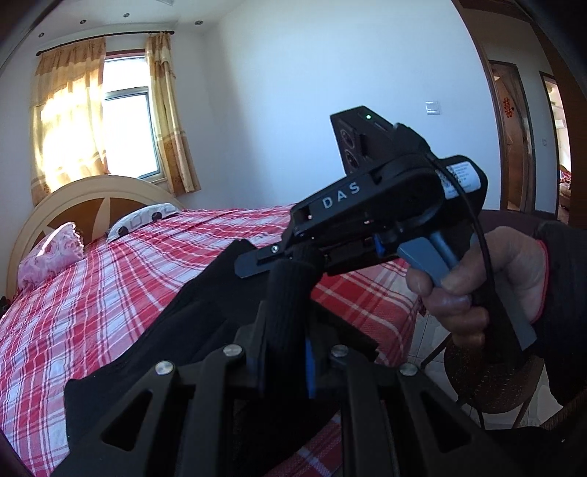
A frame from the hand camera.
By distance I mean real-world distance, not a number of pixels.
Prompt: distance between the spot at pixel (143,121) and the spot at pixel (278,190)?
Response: 1.441 m.

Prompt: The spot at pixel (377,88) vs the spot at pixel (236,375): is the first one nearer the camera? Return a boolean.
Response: False

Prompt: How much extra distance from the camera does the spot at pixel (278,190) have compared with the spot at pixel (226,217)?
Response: 0.988 m.

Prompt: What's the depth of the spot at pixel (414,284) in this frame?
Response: 0.125 m.

